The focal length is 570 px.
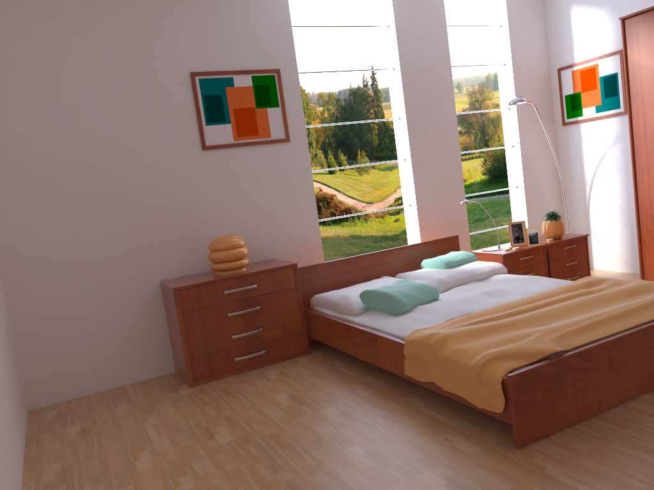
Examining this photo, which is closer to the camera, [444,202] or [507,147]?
[444,202]

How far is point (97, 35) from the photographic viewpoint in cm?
350

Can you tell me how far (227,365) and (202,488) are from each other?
134 cm

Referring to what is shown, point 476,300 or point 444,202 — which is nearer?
point 476,300

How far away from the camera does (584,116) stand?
4.97m

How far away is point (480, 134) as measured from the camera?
693 centimetres

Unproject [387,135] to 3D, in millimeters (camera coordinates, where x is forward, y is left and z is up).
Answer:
(6739, -726, 1303)

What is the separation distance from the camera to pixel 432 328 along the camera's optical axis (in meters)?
2.81

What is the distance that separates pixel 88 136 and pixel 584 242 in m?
3.71

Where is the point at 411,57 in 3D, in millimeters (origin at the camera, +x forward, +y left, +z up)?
(4534, -677, 1501)

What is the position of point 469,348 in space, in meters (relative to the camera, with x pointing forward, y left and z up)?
(2.45, -0.62, -0.45)

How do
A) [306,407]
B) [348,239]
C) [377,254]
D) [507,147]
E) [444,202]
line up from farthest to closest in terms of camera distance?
1. [348,239]
2. [507,147]
3. [444,202]
4. [377,254]
5. [306,407]

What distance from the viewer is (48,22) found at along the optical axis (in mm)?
3378

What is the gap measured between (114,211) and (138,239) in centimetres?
23

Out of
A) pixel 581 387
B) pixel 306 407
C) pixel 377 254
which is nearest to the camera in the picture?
pixel 581 387

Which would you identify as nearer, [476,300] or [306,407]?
[306,407]

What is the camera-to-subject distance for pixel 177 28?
3.71 m

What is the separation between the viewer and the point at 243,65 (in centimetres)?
392

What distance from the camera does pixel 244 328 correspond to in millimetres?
3570

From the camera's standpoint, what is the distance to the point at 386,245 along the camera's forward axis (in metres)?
6.84

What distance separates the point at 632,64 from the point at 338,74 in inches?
130

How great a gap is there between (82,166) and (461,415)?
2627mm

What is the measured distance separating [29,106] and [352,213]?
3.94m
